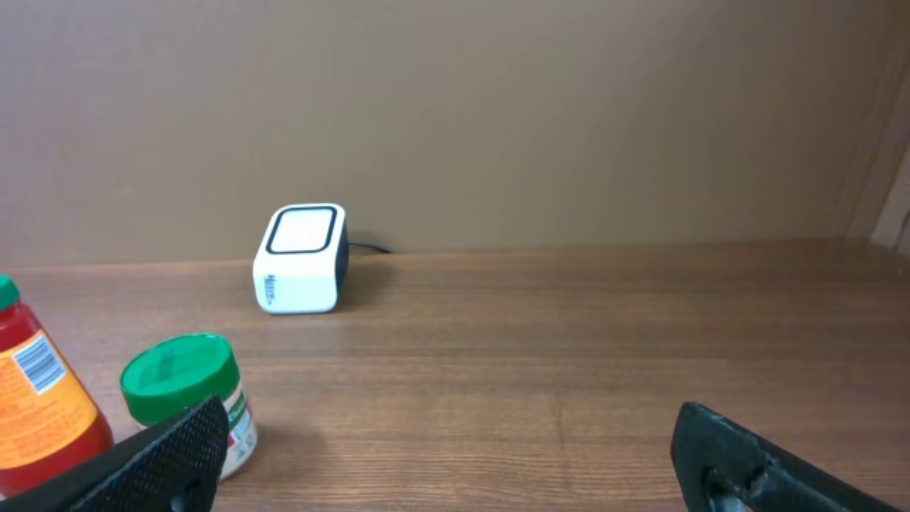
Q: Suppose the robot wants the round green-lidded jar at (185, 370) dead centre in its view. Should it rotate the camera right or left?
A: left
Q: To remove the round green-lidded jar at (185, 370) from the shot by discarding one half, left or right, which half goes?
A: left
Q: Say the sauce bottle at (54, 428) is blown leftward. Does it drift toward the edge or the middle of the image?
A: the edge
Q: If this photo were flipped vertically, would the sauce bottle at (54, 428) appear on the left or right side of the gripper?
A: left
